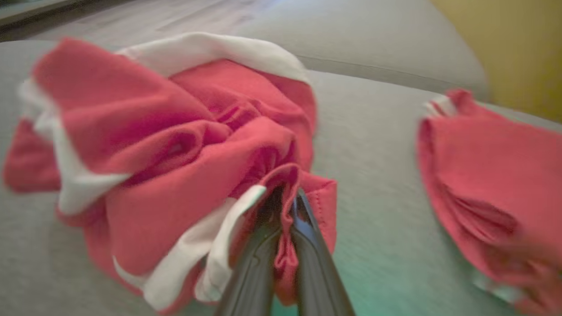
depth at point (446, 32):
55.9 centimetres
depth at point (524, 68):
38.4 centimetres
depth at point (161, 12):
190.8 centimetres
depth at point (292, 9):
59.8 centimetres
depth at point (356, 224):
13.2 centimetres
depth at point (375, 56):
42.4 centimetres
